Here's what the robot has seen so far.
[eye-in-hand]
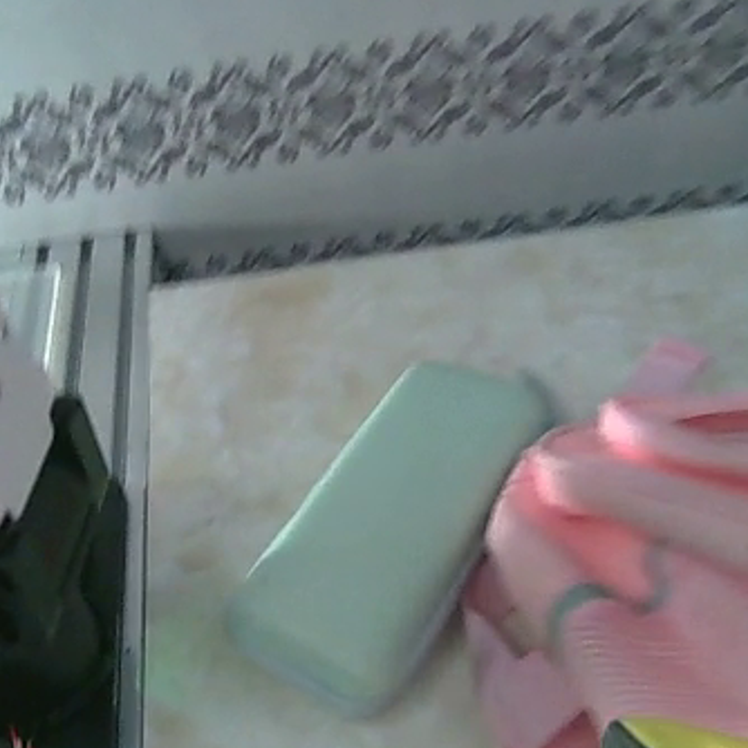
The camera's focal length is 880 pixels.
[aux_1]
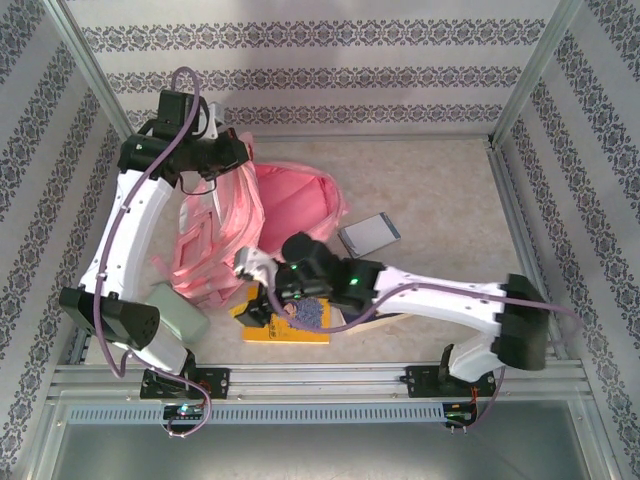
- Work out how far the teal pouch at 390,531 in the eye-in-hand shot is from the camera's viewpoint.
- around 0.359 m
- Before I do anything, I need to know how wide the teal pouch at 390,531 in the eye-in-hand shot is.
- around 0.076 m
